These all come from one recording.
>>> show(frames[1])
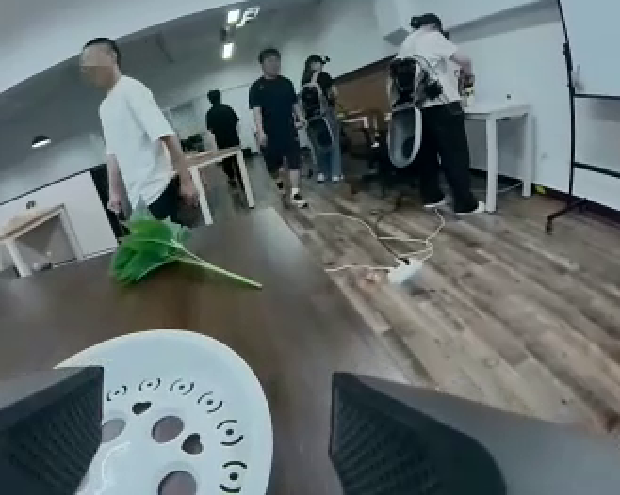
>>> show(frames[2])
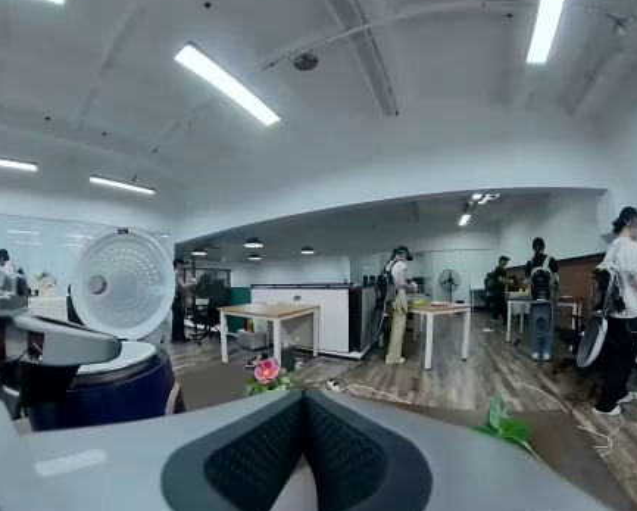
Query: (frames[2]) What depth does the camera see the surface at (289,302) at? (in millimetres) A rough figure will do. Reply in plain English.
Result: Roughly 3122 millimeters from the viewpoint.
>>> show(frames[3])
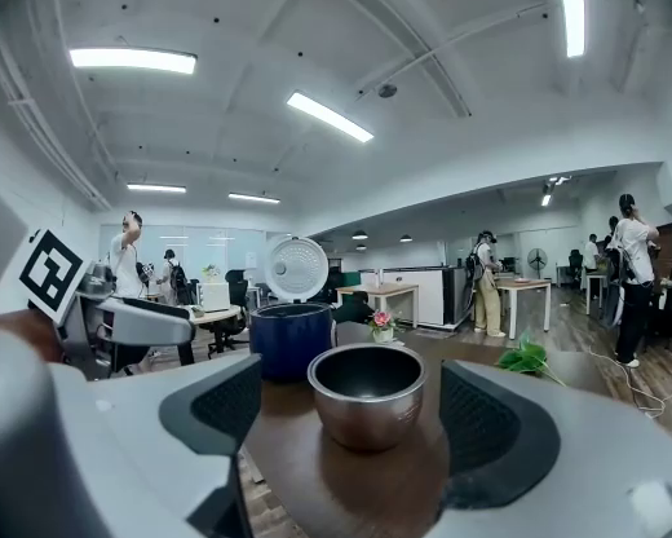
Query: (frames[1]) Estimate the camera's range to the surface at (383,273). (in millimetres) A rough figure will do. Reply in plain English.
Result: 1672 millimeters or so.
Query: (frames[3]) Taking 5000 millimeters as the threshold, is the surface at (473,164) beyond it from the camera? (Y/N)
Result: N
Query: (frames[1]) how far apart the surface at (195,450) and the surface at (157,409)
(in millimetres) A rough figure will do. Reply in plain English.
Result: Approximately 49 millimeters.
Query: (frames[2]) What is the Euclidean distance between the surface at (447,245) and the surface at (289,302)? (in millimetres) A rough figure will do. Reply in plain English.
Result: Around 4241 millimeters.
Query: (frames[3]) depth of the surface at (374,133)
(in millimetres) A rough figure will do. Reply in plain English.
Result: Its depth is about 2178 millimeters.
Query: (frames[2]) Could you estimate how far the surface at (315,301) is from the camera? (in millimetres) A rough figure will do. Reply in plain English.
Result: Approximately 3046 millimeters.
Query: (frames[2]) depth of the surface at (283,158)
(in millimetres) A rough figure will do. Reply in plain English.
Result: 3547 millimeters from the camera.
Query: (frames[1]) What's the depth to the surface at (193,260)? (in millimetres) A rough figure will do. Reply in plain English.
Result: Maybe 405 millimeters.
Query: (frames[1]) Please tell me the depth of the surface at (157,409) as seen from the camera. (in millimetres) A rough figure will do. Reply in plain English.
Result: Roughly 188 millimeters from the viewpoint.
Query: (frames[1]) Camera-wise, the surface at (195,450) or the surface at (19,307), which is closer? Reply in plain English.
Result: The surface at (195,450) is nearer the lens.
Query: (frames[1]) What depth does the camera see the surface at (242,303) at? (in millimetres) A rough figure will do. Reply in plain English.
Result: 323 millimeters or so.
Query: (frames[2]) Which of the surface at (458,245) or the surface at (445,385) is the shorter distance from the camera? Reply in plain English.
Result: The surface at (445,385), I think.
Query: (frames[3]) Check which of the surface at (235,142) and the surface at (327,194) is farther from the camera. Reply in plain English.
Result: The surface at (327,194) is the farther one.
